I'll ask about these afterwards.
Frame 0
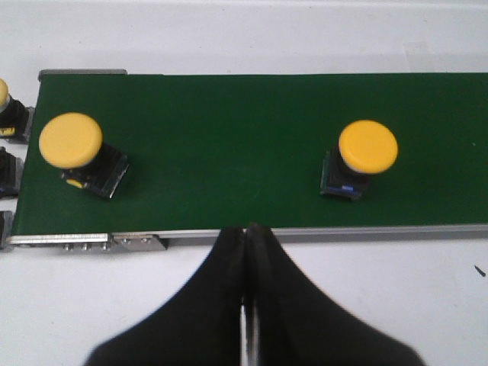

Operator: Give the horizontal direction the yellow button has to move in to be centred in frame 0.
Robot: right
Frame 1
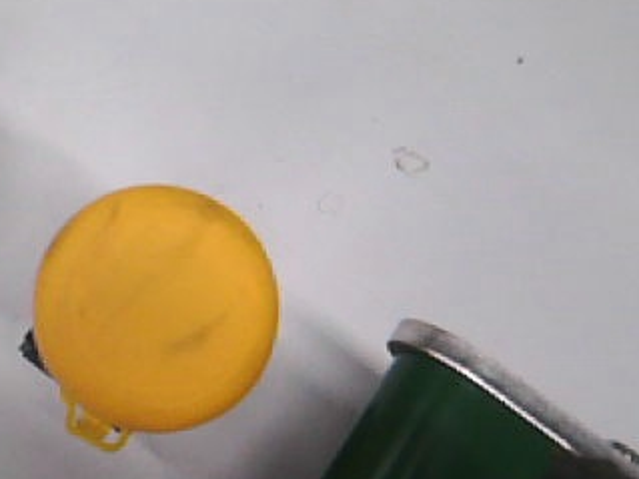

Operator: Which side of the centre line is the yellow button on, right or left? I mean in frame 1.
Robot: left
